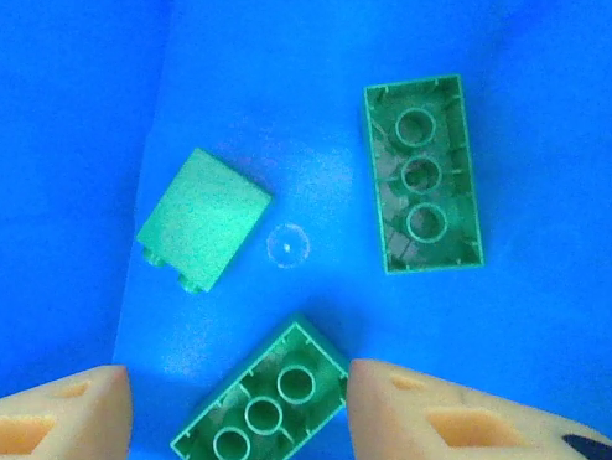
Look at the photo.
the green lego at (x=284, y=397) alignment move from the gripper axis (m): right 0.016 / down 0.057
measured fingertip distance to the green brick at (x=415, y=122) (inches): 4.6
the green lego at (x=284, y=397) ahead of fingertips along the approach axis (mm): 50
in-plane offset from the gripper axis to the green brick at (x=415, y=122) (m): right 0.063 / up 0.025
